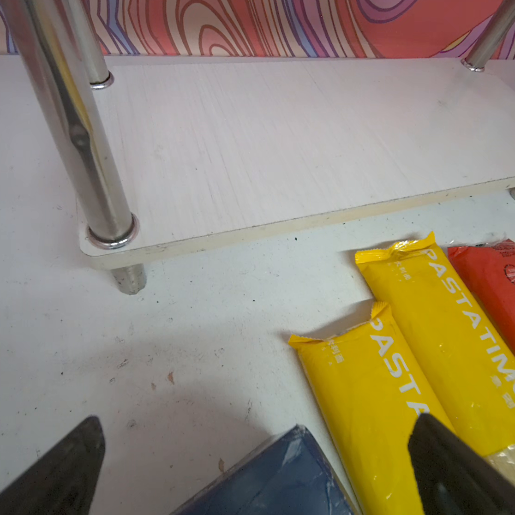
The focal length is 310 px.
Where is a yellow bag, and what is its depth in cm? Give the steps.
Position in the image: (373, 392)
Endpoints: (337, 447), (439, 403)
Size in pixels = √((439 − 337)² + (447 − 403)²) = 111 px
True size ≈ 7.7 cm
Distance = focal length × true size ÷ size in pixels = 310 × 7.7 ÷ 111 = 21.5 cm
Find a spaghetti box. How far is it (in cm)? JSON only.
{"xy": [278, 498], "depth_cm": 13.1}
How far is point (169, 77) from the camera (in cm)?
29.4
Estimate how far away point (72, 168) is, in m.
0.15
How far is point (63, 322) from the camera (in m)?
0.23
